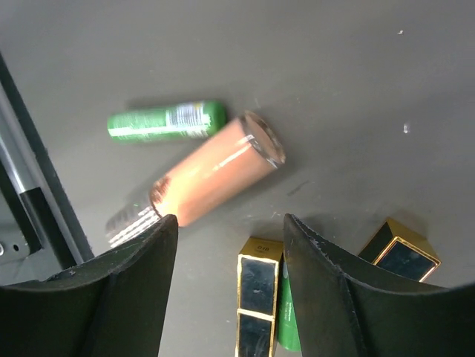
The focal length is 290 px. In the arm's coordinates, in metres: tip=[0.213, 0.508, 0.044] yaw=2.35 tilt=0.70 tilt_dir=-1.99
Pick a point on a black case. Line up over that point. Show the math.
Black case: pixel (259, 286)
Going straight down, the gripper lands at: (244, 205)
Offset right in the picture ≈ 0.014 m
Offset up in the picture ≈ -0.040 m
Picture right, in the arm's axes = (cos(yaw), sin(yaw)) = (cos(2.35), sin(2.35)) = (-0.703, 0.711)
Picture up, in the arm's axes = (-sin(yaw), cos(yaw)) = (-0.711, -0.703)
Move = offset right * picture right + offset up * picture up = 0.014 * (-0.703, 0.711) + (-0.040) * (-0.711, -0.703) = (0.019, 0.038) m
Target = tip + move = (0.213, 0.508) + (0.019, 0.038) = (0.232, 0.546) m
Distance to move = sqrt(0.019^2 + 0.038^2) = 0.042 m
Lined up already (within 0.02 m)? 0.042 >= 0.02, so no
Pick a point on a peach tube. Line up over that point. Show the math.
Peach tube: pixel (215, 175)
Going straight down, the gripper lands at: (244, 205)
Offset right in the picture ≈ -0.008 m
Offset up in the picture ≈ 0.023 m
Picture right, in the arm's axes = (cos(yaw), sin(yaw)) = (cos(2.35), sin(2.35)) = (-0.703, 0.711)
Picture up, in the arm's axes = (-sin(yaw), cos(yaw)) = (-0.711, -0.703)
Move = offset right * picture right + offset up * picture up = -0.008 * (-0.703, 0.711) + 0.023 * (-0.711, -0.703) = (-0.011, -0.022) m
Target = tip + move = (0.213, 0.508) + (-0.011, -0.022) = (0.202, 0.486) m
Distance to move = sqrt((-0.011)^2 + (-0.022)^2) = 0.025 m
Lined up already (within 0.02 m)? 0.025 >= 0.02, so no
